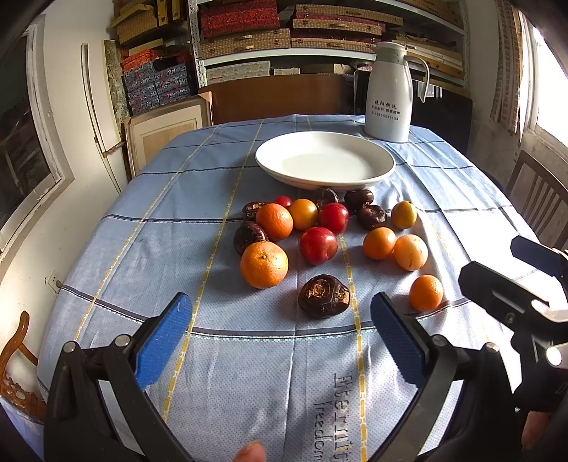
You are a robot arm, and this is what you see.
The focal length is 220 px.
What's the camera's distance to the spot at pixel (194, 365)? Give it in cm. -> 15.7 centimetres
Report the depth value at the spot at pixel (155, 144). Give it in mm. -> 1164 millimetres
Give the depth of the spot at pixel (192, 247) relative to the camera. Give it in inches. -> 10.6 inches
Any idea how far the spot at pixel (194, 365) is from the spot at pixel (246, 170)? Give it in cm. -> 35.4 centimetres
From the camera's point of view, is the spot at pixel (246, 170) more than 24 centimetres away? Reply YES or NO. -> YES
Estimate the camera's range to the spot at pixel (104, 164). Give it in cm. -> 100.8 centimetres
